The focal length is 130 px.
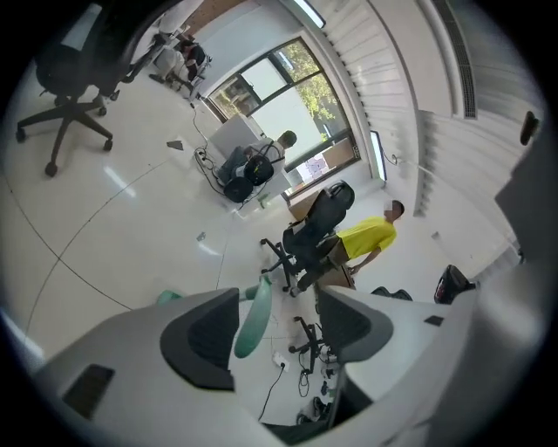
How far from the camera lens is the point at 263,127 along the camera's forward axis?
15.169 feet

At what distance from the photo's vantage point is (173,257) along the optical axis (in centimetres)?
99.9

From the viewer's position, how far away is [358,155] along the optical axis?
563.3cm

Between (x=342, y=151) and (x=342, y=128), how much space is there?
1.052m

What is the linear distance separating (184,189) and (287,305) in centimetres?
251.4

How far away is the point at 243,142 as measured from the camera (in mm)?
2788

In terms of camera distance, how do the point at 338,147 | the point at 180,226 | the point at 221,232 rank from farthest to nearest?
1. the point at 338,147
2. the point at 221,232
3. the point at 180,226

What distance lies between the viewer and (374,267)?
4.047 metres

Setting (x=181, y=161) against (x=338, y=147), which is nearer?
(x=181, y=161)

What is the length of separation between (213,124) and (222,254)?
4.145m

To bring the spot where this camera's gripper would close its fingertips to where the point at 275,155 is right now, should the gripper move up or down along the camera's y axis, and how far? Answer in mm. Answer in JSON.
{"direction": "up", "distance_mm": 1034}

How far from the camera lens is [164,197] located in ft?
3.823

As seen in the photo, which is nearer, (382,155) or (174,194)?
(174,194)

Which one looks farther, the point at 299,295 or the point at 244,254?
the point at 299,295

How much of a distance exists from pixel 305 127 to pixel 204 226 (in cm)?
546.6

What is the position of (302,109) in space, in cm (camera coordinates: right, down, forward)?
(85.7, -438.3, 429.6)

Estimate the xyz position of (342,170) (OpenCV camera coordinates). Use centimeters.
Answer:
(307.9, -248.3, 602.7)

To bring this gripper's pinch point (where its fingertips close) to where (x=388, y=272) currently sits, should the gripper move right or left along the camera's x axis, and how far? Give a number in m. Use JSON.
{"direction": "right", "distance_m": 3.723}

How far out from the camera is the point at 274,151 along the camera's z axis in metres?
1.857

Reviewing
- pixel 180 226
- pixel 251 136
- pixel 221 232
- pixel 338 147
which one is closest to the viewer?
pixel 180 226

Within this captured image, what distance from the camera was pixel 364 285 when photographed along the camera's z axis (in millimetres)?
3940

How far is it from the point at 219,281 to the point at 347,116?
22.717 feet

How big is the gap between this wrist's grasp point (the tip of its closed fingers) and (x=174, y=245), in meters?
1.411

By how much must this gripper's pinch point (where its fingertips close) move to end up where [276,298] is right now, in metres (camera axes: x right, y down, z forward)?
(-0.069, 1.272, 1.956)

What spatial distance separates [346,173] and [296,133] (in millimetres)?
3027

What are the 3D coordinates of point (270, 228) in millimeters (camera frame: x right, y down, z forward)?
(-242, 196, 3293)

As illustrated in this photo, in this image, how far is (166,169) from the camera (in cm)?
133.1
